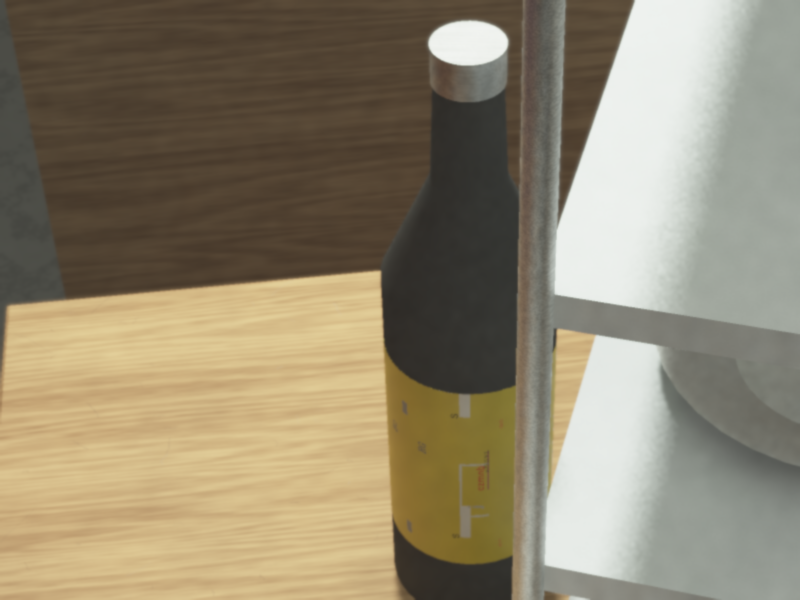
The range offset of the surface at <217, 196> beyond the bottle @ <457, 336> is 61.0cm.
As the crow flies, the surface at <781, 232> to the bottle @ <457, 336> is 16.8cm.
The surface at <115, 43> is at a depth of 125.0cm.
Of the surface at <471, 288> and the surface at <370, 390>, the camera is closer to the surface at <471, 288>.
The surface at <781, 232> lies at roughly 61.4cm from the camera.
The z-distance from the camera to the surface at <714, 363> is 75.1cm.
The camera sees the surface at <503, 206> at a depth of 72.4cm.
